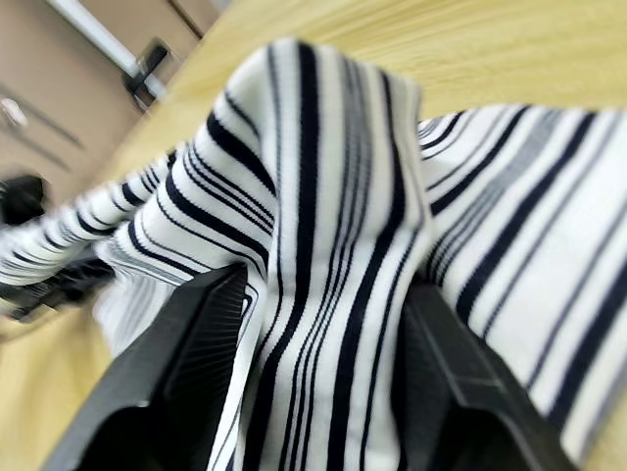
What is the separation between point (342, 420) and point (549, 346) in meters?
0.053

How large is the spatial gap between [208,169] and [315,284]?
4.5 cm

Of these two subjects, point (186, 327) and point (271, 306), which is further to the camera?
point (271, 306)

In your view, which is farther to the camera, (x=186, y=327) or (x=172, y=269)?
(x=172, y=269)

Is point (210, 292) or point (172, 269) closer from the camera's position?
point (210, 292)

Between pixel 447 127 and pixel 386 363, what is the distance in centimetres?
9.7

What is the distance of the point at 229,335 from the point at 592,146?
11.5 cm

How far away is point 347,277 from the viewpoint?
0.268ft

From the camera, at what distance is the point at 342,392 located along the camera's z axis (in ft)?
0.251

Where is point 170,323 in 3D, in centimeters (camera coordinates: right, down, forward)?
(-3.0, 1.5, 6.5)

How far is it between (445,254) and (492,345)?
0.025m

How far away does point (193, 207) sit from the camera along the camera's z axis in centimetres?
9.0

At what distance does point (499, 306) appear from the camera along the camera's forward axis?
0.242 ft

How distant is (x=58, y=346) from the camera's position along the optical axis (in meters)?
0.282

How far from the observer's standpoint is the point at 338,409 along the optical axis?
78 mm

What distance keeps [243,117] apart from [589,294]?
0.095 meters

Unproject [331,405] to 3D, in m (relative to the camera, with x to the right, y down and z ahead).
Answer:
(0.006, 0.041, 0.079)

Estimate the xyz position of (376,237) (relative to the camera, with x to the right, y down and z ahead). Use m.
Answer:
(0.018, -0.004, 0.079)

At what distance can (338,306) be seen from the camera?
0.286 feet

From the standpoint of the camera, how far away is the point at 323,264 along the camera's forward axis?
0.083 metres

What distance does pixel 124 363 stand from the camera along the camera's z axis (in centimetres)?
5.9
